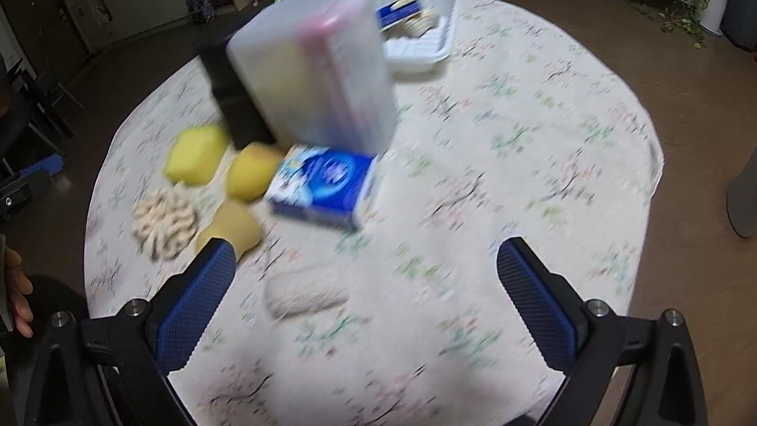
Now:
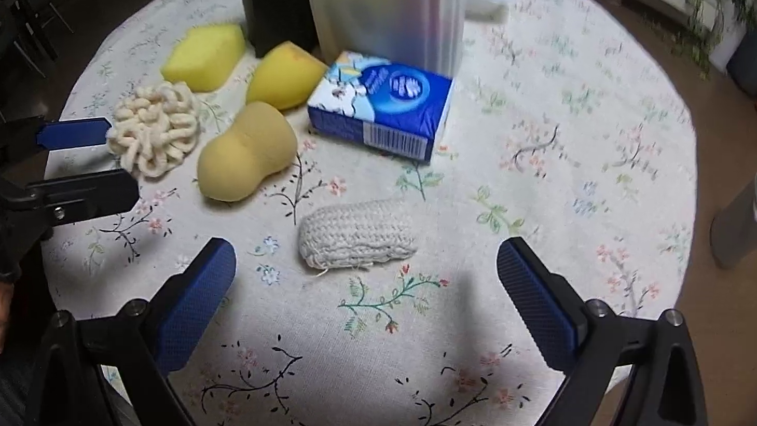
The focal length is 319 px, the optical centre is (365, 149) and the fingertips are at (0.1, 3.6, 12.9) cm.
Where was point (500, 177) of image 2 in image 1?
[419, 233]
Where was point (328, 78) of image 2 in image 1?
[278, 173]
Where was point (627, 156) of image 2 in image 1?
[558, 187]
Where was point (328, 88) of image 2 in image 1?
[278, 183]
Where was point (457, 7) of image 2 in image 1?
[371, 93]
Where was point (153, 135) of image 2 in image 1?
[163, 228]
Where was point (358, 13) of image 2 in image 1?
[293, 115]
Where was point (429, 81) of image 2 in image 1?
[355, 163]
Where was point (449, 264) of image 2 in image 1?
[372, 307]
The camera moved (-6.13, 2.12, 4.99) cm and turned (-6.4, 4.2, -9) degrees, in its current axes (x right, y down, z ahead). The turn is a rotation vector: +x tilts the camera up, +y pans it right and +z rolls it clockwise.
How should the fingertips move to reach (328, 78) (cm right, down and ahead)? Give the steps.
Match in image 1: (278, 173)
Lens distortion: small
Without the rotation = (278, 173) rotated by (6.4, -4.2, 9) degrees = (252, 121)
Shift in x = 252 - 328 = -76 px
Pixels from centre = 252 - 365 = -113 px
Depth = (focal length · move right - pixels from centre · move ahead) / shift = (319 · (-6.13) - (-113) · 4.99) / (-76) = (-1955.47 - (-563.87)) / (-76) = -1391.6 / (-76) = 18.3 cm
Right of the camera = (x - centre x) · depth / focal length = (328 - 365) · 18.3 / 319 = -2.1 cm
Down from the camera = (y - centre y) · depth / focal length = (78 - 149) · 18.3 / 319 = -4.1 cm
From the fingertips = (right, down, depth) - fingertips = (-2.1, -4.1, 18.3) - (0.1, 3.6, 12.9) = (-2.2, -7.7, 5.4) cm
Is that point where the fingertips would close? no
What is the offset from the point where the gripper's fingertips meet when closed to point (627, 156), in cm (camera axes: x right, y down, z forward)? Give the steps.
Match in image 1: (558, 187)
Lens distortion: too large to triangulate
Depth ≈ 16.9 cm
Right of the camera ≈ 18.6 cm
Down from the camera ≈ 0.5 cm
From the fingertips = (right, down, depth) - fingertips = (18.6, 0.5, 16.9) - (0.1, 3.6, 12.9) = (18.5, -3.1, 4.0) cm
Is that point where the fingertips would close? no
